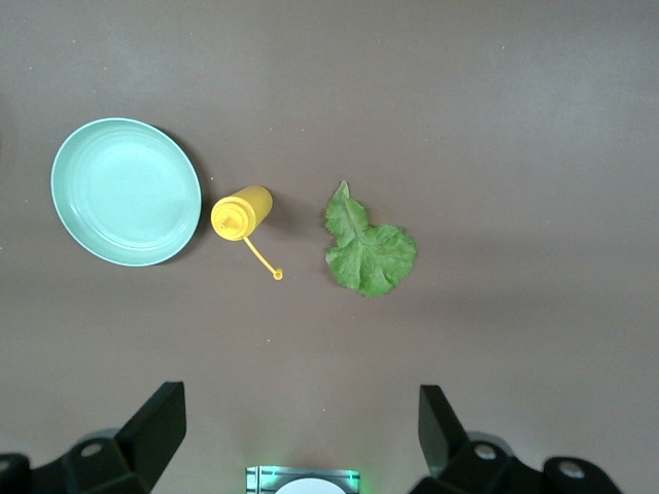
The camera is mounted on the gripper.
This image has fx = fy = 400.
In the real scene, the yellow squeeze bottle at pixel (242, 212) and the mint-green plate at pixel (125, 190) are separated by 24.2 cm, point to point.
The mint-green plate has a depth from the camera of 54.7 cm.
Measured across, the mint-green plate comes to 20.1 cm.
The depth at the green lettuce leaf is 56.2 cm.
